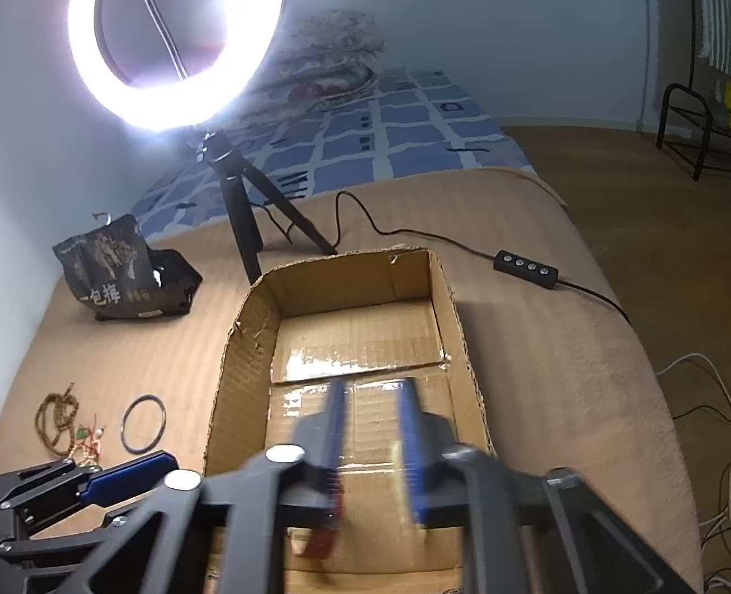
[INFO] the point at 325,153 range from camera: 70 cm.
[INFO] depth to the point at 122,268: 37 cm.
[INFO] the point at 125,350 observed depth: 38 cm.
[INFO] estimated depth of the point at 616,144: 117 cm.
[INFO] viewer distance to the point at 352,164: 62 cm.
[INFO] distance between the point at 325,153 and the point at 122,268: 49 cm.
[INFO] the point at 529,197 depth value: 43 cm.
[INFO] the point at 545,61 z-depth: 114 cm.
